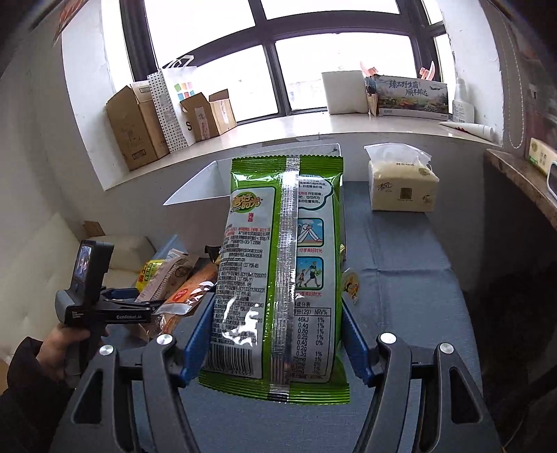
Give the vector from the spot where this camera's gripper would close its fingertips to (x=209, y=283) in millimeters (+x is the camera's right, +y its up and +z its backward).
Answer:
(-88, -19, -141)

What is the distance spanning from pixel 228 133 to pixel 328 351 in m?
0.899

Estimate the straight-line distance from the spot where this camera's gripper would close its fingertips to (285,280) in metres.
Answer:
0.034

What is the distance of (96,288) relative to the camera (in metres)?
0.189

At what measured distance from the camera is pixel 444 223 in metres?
0.481

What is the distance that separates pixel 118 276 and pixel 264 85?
1.193 m

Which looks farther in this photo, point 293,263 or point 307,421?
point 307,421

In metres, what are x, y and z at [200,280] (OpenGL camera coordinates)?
(-0.101, -0.054, -0.279)

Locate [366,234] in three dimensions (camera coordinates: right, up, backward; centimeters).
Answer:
(15.6, 1.1, -33.8)

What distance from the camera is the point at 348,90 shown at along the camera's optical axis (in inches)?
24.38

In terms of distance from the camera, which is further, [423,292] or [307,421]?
[423,292]

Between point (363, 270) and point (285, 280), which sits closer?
point (285, 280)

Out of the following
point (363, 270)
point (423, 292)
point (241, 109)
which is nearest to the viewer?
point (423, 292)

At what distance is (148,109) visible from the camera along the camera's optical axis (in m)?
0.666

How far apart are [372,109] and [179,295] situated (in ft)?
2.553

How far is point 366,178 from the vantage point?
481mm

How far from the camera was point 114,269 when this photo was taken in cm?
92.5

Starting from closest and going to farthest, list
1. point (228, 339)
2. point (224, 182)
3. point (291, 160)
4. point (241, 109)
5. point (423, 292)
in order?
point (228, 339)
point (291, 160)
point (423, 292)
point (224, 182)
point (241, 109)

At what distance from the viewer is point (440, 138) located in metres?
0.353

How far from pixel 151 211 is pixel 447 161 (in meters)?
0.981

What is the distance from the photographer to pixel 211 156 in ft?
1.760

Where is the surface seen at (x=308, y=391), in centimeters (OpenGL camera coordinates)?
(1.6, -6.9, -8.0)

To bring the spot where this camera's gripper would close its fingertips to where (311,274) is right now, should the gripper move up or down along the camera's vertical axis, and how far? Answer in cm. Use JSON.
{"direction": "up", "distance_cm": 2.1}

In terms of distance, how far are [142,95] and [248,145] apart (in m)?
0.626

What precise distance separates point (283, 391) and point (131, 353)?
0.068m

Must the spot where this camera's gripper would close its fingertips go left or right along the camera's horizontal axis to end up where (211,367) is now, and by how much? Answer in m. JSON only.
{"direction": "left", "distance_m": 0.032}

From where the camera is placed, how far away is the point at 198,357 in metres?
0.074
